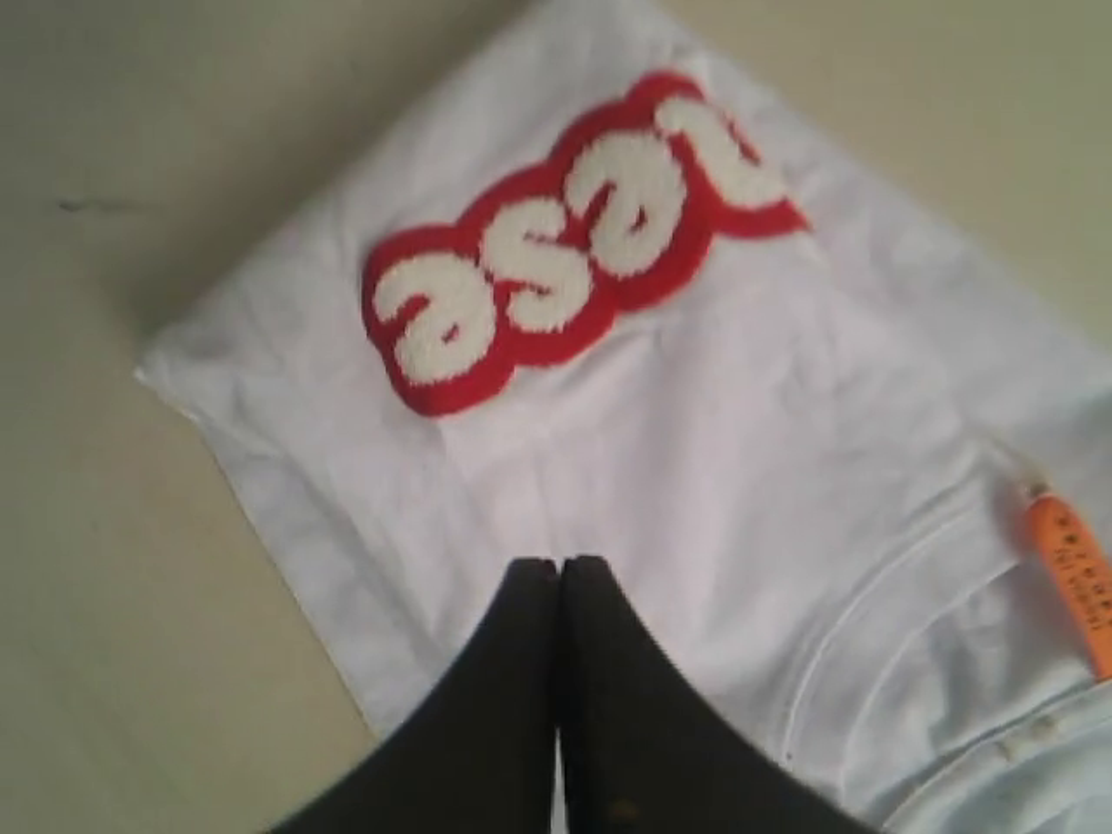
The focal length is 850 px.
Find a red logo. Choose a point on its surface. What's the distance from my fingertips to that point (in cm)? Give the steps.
Where the fingertips would meet: pixel (564, 622), depth ≈ 12.0 cm
Red logo: pixel (588, 235), depth ≈ 29.6 cm
Forward = object depth - fingertip depth = 29.6 - 12.0 = 17.6 cm
Right of the fingertips ≈ 1.0 cm
Down from the fingertips ≈ -8.5 cm
Distance = √(forward² + right² + down²) = √(17.6² + 1.0² + (-8.5)²) = 19.6 cm
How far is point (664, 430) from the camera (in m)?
0.278
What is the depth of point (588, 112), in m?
0.308
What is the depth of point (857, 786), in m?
0.257
